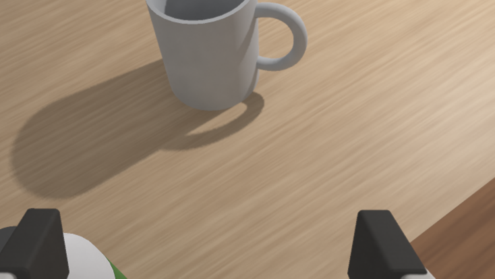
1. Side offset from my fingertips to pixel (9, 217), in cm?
14.6 cm left
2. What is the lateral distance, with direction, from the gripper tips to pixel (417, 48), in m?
0.173 m right
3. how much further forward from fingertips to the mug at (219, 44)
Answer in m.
~0.180 m
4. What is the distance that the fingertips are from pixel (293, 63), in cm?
~21.9 cm
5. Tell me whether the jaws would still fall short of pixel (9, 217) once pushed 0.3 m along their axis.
no
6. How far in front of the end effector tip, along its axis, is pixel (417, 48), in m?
~0.250 m
